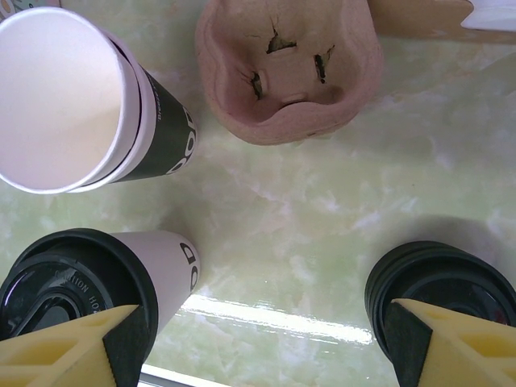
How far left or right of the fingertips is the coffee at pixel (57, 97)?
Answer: Left 114 mm
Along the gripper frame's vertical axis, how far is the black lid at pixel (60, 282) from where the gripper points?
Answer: Down 31 mm
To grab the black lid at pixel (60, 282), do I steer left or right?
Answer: Left
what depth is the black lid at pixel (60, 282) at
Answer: About 153 mm
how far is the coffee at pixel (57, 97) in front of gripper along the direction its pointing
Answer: About 110 mm
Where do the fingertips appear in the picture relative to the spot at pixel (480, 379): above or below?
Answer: Above
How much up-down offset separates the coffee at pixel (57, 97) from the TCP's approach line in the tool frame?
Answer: Up 49 mm
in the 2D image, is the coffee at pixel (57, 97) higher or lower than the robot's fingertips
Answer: Higher
